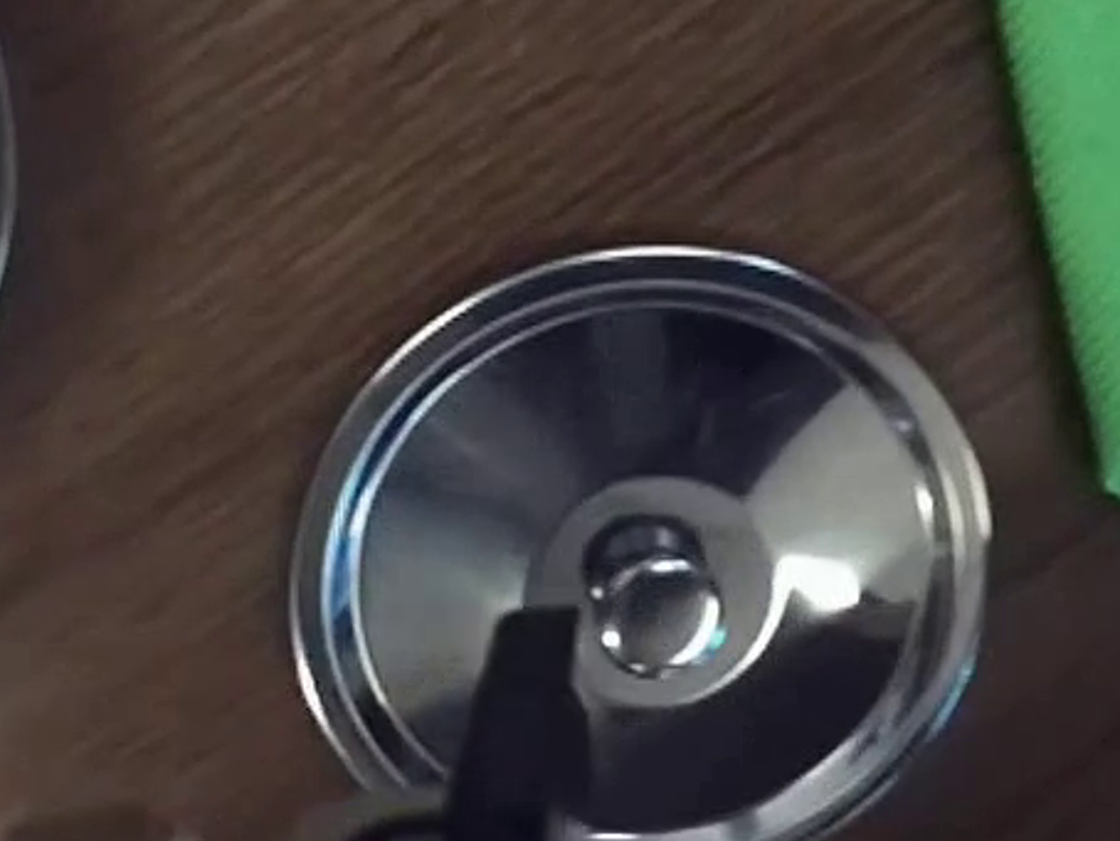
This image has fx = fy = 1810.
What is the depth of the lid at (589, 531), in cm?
25.4
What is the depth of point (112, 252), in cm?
22.8
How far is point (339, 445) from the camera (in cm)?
23.8
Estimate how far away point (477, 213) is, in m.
0.233
